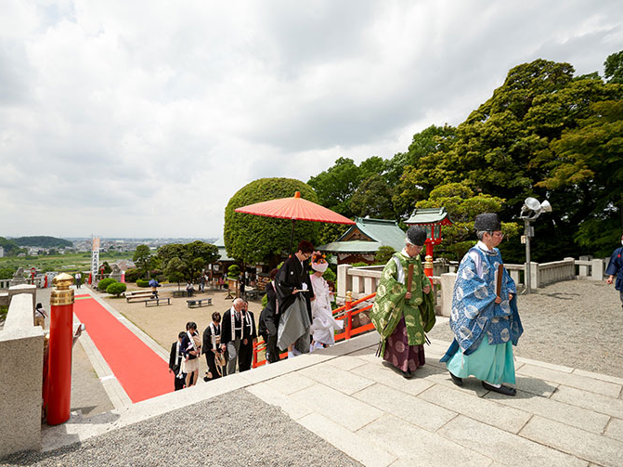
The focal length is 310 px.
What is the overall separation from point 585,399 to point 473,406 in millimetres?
1393

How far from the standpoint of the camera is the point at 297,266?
5.29 metres

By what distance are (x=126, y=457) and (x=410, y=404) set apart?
9.20 ft

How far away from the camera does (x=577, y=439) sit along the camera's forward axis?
9.43 ft

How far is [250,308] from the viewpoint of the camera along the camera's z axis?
17664mm

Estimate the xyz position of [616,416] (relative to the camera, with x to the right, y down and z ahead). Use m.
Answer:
(3.13, 1.89, 3.32)

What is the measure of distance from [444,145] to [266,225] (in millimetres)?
15540

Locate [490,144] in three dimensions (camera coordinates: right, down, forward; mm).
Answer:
(11593, -5784, 20591)

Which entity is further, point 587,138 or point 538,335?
point 587,138

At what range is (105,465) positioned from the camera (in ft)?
7.52

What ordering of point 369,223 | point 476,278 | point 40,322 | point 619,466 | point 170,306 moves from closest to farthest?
point 619,466, point 476,278, point 40,322, point 170,306, point 369,223

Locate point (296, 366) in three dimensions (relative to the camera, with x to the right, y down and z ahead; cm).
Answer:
(-23, 196, 453)

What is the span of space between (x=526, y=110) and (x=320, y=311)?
2258 cm

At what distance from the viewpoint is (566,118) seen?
61.3ft

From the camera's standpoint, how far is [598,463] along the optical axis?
2.55 m

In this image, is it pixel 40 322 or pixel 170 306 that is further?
pixel 170 306

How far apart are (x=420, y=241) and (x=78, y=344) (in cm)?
1430

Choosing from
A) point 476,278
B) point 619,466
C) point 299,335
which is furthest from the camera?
point 299,335

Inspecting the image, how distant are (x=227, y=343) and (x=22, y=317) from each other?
3797 millimetres

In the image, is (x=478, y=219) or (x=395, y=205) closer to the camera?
(x=478, y=219)

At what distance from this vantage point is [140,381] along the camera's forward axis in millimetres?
8723

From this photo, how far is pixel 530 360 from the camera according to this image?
16.7ft

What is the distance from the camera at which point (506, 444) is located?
9.13ft
